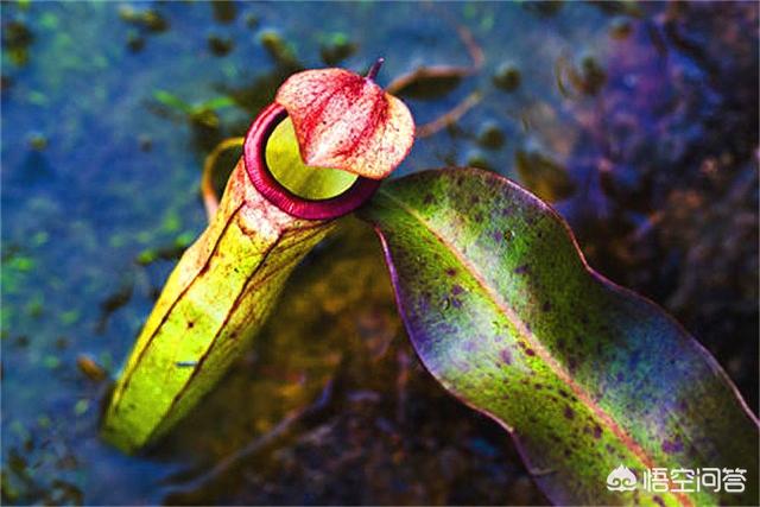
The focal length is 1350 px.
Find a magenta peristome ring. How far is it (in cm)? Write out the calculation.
Pixel: (282, 191)
Opposite edges: (246, 140), (347, 214)
Apparent size = √((347 - 246)² + (214 - 140)²) = 125 px
True size ≈ 3.3 cm
Depth = focal length × true size / apparent size = 1350 × 3.3 / 125 = 35.6 cm
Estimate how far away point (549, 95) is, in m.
0.500
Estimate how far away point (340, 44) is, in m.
0.483
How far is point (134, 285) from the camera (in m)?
0.474
